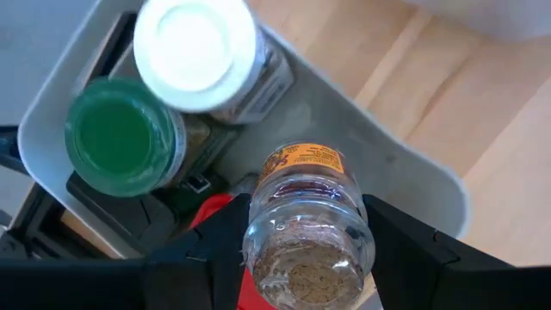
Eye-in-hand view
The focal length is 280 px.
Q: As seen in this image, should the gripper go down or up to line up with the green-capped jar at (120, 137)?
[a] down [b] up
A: b
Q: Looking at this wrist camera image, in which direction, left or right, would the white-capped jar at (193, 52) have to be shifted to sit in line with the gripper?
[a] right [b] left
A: a
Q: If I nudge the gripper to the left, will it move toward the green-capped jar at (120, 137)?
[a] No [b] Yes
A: b
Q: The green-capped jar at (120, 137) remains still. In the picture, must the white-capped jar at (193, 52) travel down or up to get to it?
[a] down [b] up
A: a
